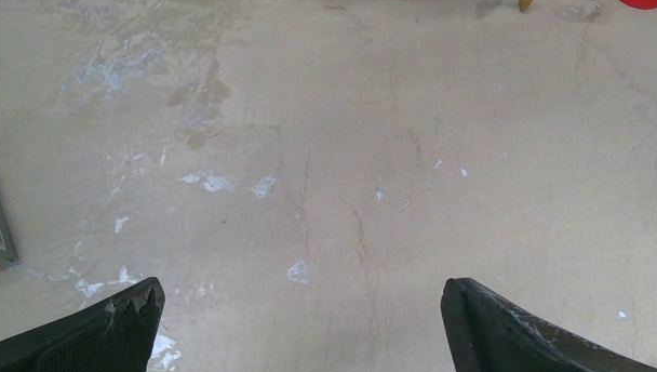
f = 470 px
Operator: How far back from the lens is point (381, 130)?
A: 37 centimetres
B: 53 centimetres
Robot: A: 37 centimetres
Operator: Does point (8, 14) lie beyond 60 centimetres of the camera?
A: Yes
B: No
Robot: B: No
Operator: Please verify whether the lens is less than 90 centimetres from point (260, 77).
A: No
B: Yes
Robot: B: Yes
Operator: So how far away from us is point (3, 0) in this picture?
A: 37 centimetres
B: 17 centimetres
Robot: A: 37 centimetres
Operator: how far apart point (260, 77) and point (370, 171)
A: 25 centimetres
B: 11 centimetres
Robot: B: 11 centimetres
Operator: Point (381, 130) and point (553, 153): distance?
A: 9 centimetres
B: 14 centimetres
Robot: B: 14 centimetres
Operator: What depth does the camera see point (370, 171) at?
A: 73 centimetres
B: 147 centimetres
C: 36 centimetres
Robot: C: 36 centimetres
